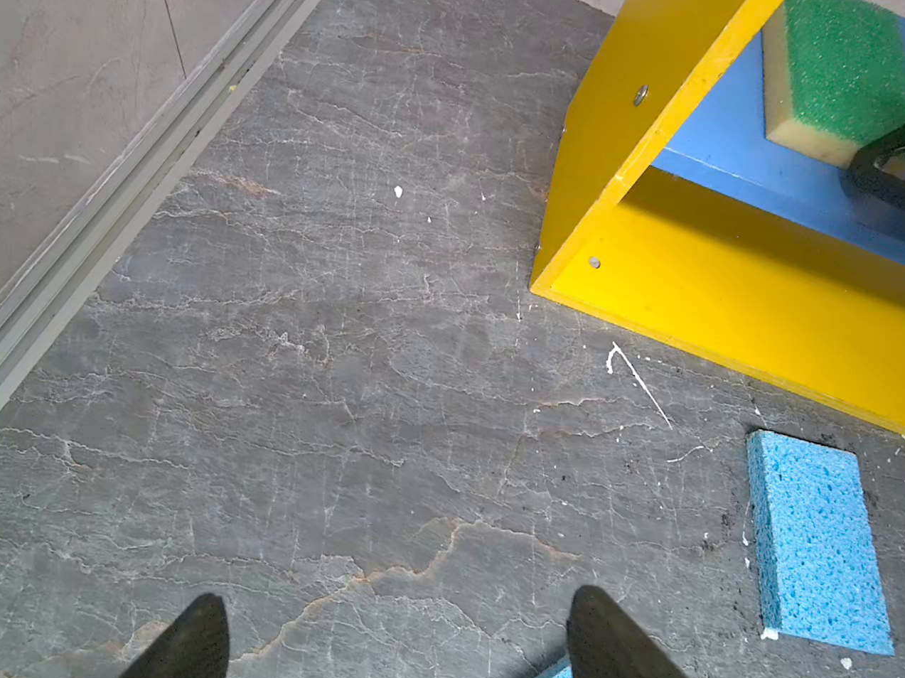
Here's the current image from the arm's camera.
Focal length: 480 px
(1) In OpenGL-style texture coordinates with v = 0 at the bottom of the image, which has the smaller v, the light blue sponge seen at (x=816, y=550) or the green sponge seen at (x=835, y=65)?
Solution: The light blue sponge
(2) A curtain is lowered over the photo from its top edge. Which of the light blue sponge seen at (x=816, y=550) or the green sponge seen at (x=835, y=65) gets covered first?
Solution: The green sponge
